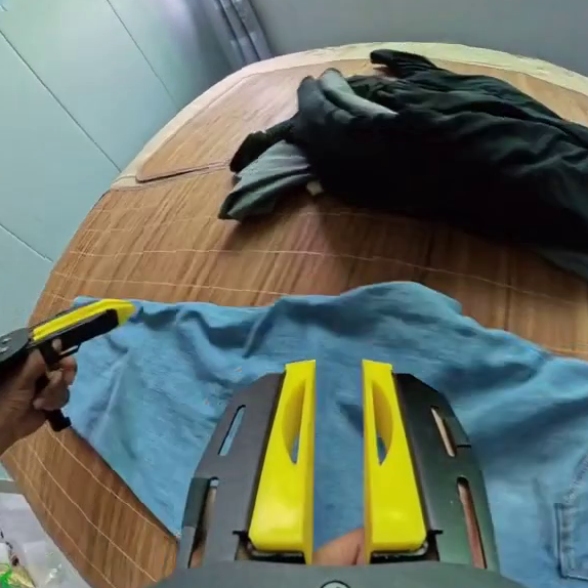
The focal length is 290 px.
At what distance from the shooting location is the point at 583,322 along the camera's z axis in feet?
0.791

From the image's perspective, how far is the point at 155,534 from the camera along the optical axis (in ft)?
0.924

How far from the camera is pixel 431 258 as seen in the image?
35.8 cm

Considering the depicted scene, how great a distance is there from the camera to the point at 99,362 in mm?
481

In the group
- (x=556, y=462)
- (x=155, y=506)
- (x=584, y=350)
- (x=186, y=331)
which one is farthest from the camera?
(x=186, y=331)

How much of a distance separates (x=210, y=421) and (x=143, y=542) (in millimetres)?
230

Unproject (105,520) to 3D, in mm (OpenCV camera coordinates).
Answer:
(-342, 336, 320)

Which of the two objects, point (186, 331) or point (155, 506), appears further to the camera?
point (186, 331)

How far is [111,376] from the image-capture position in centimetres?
44.6

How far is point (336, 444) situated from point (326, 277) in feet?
0.733

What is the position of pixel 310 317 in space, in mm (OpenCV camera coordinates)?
(18, 25, 315)

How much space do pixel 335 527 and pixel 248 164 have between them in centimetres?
63.2

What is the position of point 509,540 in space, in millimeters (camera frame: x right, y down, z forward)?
(195, 212, 140)

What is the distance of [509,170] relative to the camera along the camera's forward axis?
275 millimetres

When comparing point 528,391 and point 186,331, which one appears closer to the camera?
point 528,391

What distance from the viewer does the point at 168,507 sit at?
28.2cm

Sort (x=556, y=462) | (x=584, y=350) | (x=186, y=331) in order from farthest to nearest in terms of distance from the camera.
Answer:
(x=186, y=331), (x=584, y=350), (x=556, y=462)

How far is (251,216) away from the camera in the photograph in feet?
1.717

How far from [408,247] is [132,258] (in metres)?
0.571

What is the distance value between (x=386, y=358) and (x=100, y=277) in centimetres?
69.5

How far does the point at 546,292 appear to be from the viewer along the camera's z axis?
0.280m

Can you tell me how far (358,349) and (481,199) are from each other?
251 millimetres
